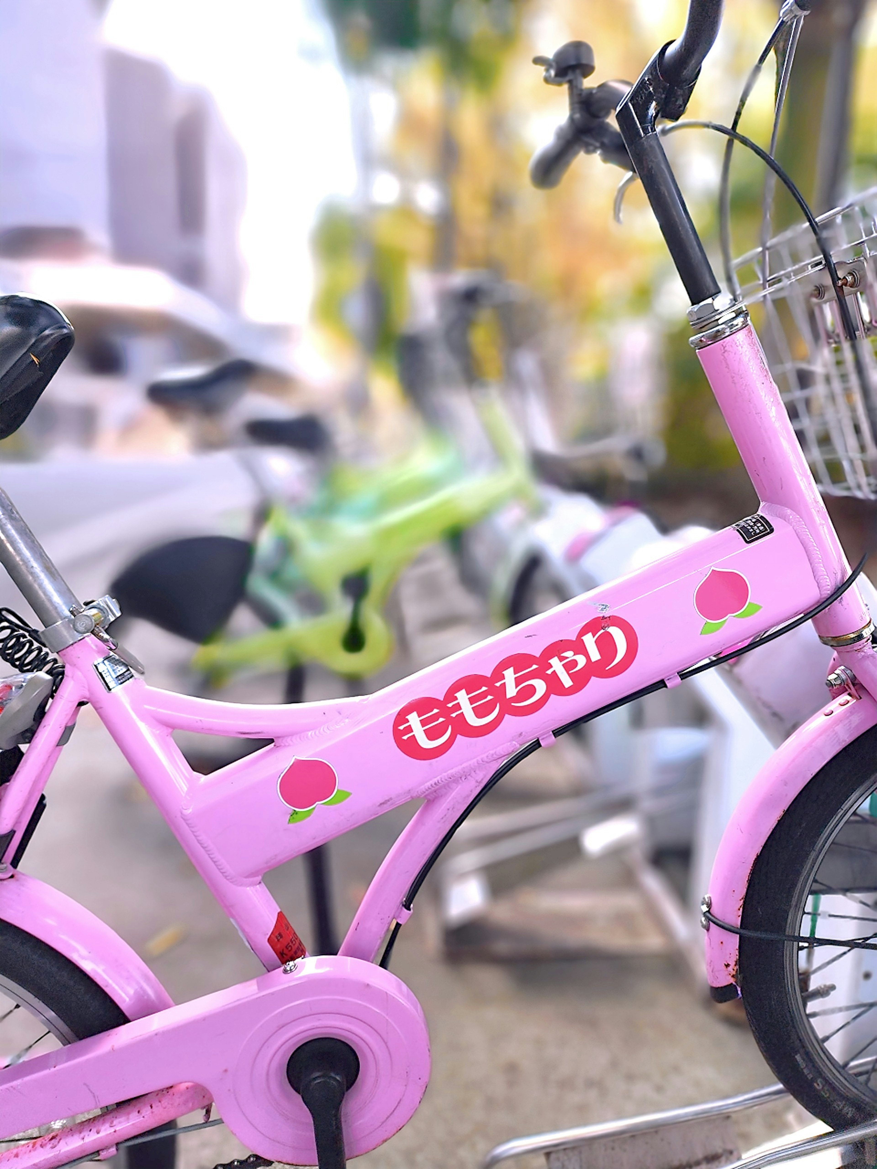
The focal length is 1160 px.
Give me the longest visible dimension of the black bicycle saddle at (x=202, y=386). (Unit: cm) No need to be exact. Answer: 24 cm.
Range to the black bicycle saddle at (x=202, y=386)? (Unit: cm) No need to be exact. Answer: 252 cm.
